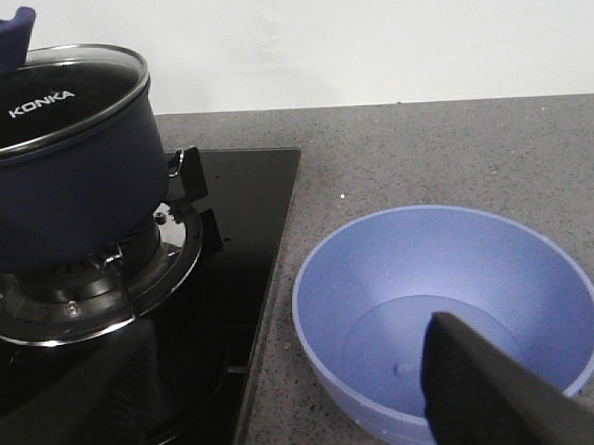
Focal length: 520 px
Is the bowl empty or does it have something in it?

Empty

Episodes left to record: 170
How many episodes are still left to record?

170 episodes

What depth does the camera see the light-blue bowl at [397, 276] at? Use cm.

34.1 cm

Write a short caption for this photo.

A blue bowl sits on a speckled grey counter beside a dark pot on a gas hob.

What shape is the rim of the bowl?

The rim of the bowl is round.

